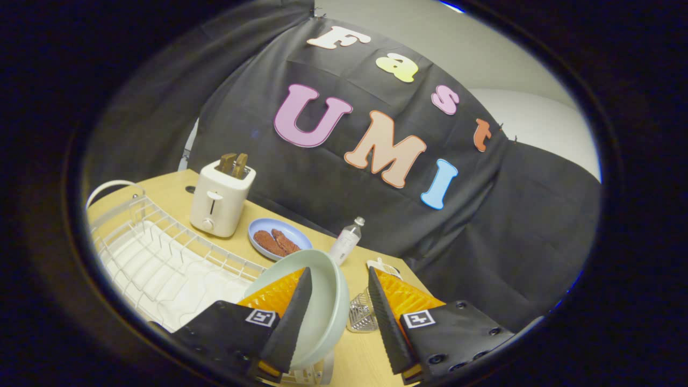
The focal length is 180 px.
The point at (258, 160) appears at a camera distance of 74.3 cm.
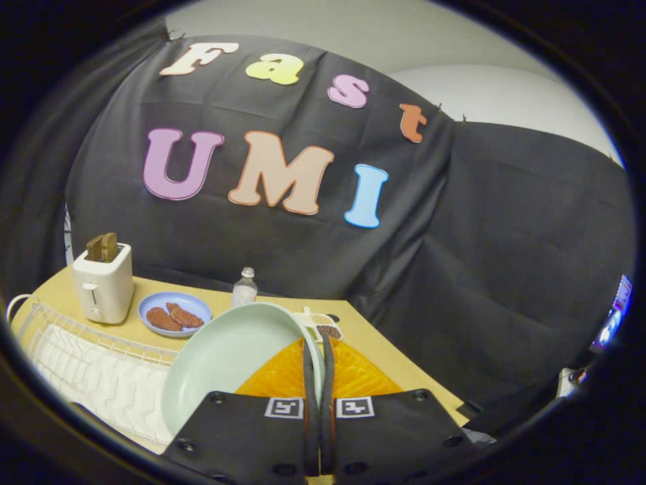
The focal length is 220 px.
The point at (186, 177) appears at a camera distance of 69.0 cm.
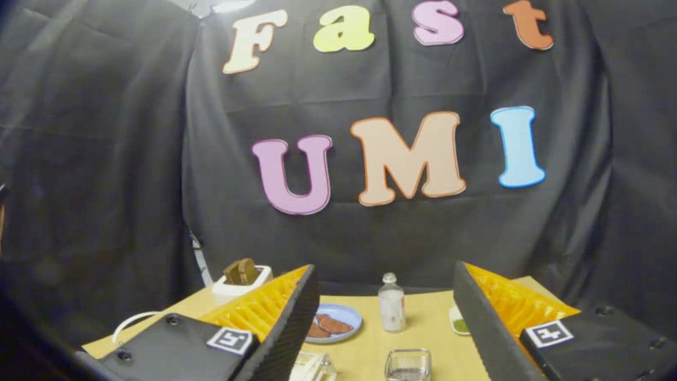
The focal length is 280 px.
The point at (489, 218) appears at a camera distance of 85.4 cm.
